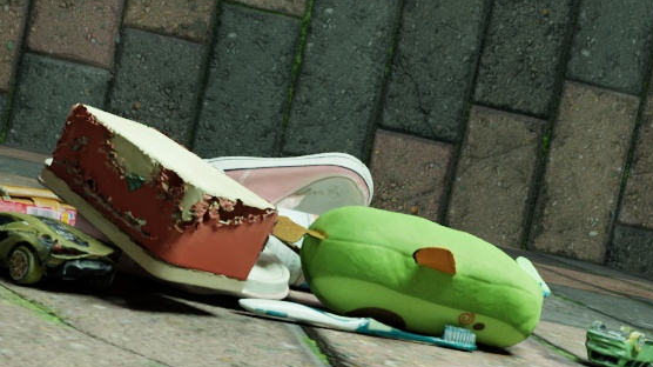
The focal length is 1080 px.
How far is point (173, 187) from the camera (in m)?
0.702
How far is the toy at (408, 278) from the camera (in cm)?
84.7
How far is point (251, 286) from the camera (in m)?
0.837
